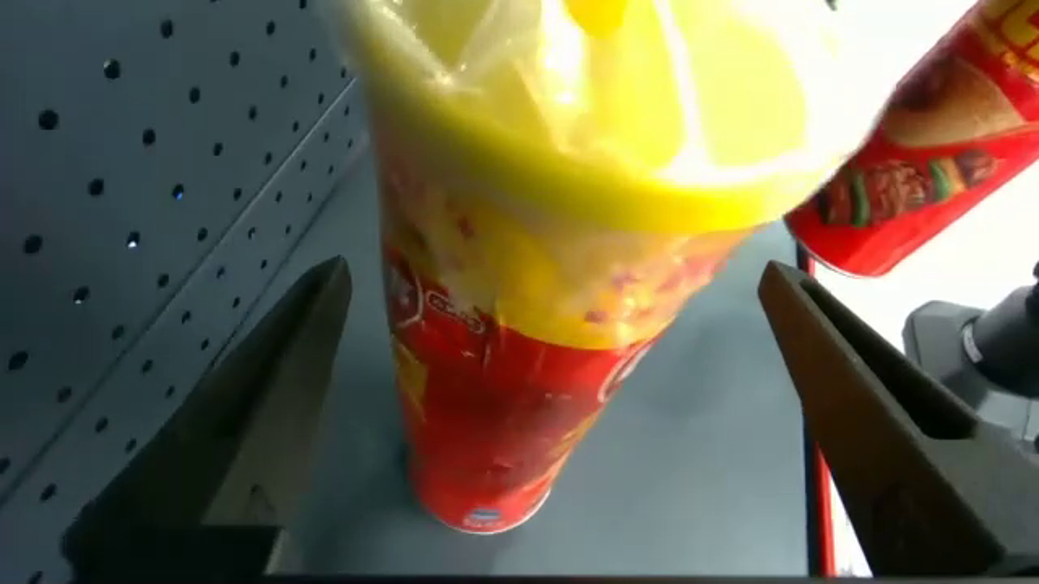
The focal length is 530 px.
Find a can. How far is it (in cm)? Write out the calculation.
Location: (953, 140)
Opposite edges: (893, 97), (990, 193)
Apparent span = sqrt((990 - 893)^2 + (193 - 97)^2) = 136 px
Real span ≈ 5.7 cm
Distance from the camera = focal length * real span / apparent span = 530 * 5.7 / 136 = 22.2 cm
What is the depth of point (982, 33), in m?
0.196
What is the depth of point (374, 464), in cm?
23.7
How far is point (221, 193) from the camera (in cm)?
23.0
